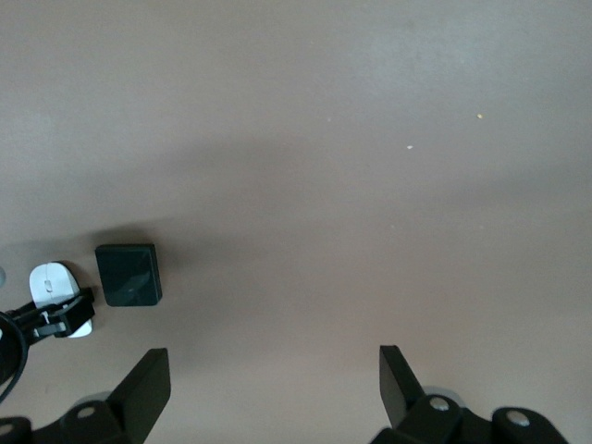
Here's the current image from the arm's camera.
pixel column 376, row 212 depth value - 0.440m
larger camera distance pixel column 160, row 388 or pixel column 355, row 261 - pixel column 355, row 261
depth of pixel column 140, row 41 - 0.385m
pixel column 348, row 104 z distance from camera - 0.402m
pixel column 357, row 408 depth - 0.535m
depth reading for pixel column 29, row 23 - 0.382m
